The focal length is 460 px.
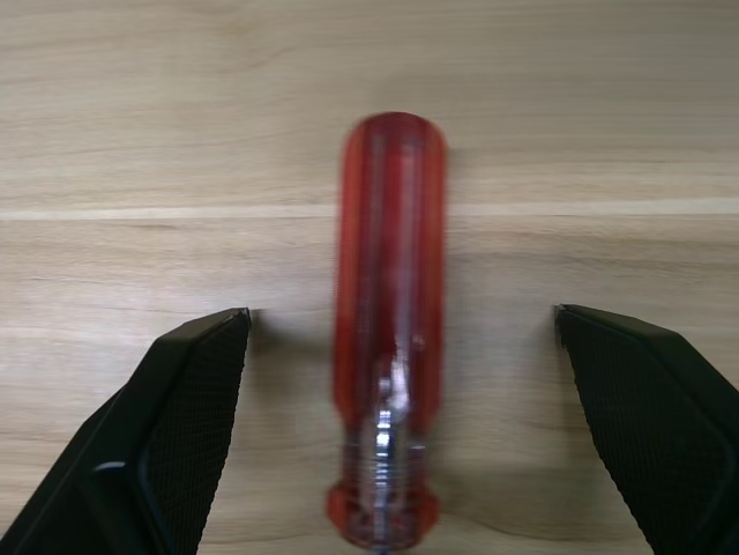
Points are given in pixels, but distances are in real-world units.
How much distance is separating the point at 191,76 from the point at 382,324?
0.277 ft

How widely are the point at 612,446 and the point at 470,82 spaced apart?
0.287ft

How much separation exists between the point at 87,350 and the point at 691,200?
150 mm

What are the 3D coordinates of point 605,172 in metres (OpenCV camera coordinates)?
(0.057, -0.027, 0.109)

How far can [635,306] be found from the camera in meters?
0.105

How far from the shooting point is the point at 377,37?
0.117m

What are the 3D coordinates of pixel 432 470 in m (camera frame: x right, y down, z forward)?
(0.014, 0.042, 0.103)

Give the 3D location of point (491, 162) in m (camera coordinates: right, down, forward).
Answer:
(0.030, -0.029, 0.110)

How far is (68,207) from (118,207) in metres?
0.014

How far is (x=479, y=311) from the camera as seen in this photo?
106 millimetres

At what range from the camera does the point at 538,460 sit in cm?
10.0

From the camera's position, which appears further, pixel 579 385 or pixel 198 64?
pixel 198 64

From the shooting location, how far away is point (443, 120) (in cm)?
11.2

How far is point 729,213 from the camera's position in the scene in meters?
0.106

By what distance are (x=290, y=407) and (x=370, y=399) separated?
22 mm

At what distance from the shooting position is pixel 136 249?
0.114m

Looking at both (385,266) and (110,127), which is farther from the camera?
(110,127)

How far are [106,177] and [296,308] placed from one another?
62 millimetres

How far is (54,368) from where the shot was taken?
0.365 feet

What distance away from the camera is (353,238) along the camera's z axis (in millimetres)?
99
